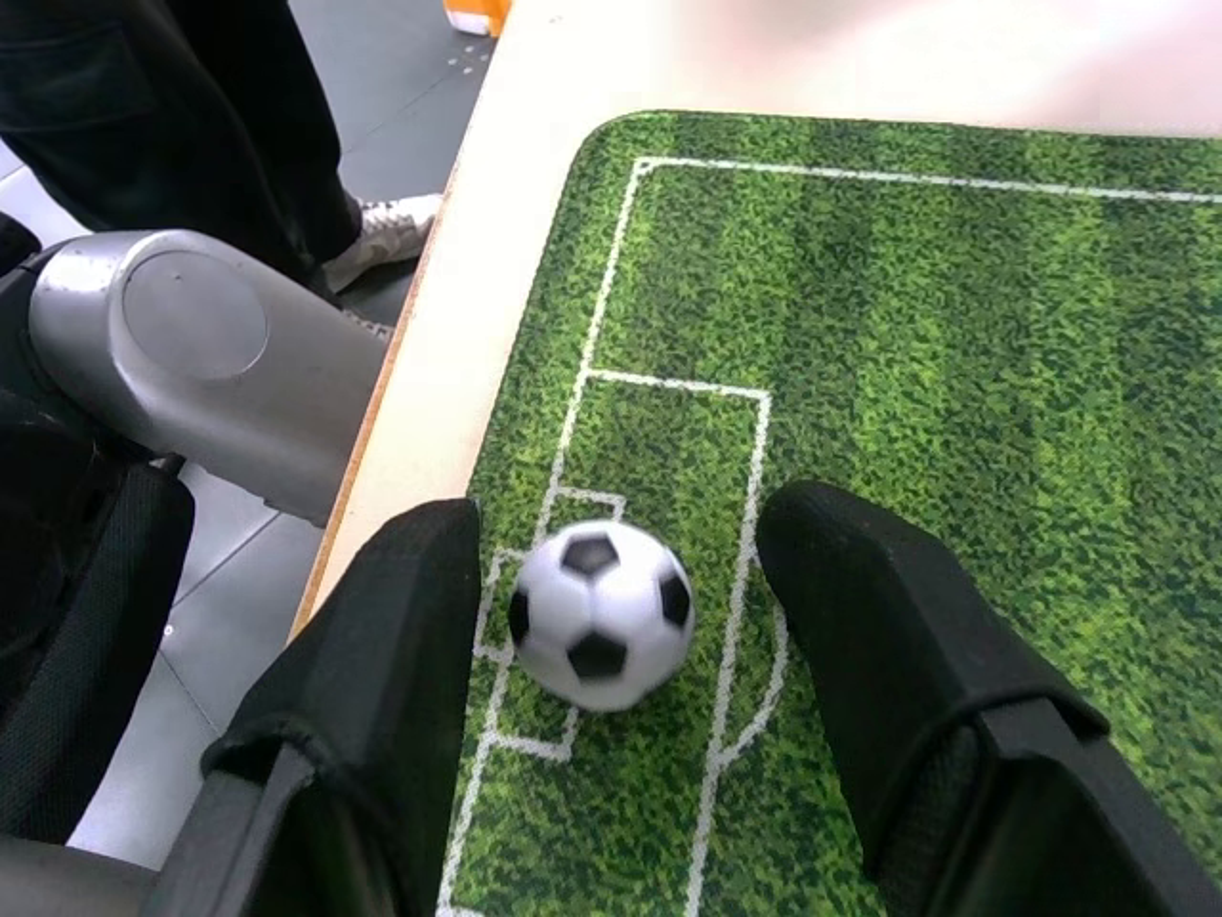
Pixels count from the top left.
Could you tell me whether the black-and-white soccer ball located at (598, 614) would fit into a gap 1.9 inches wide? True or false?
True.
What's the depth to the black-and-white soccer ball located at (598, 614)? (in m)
~0.086 metres.
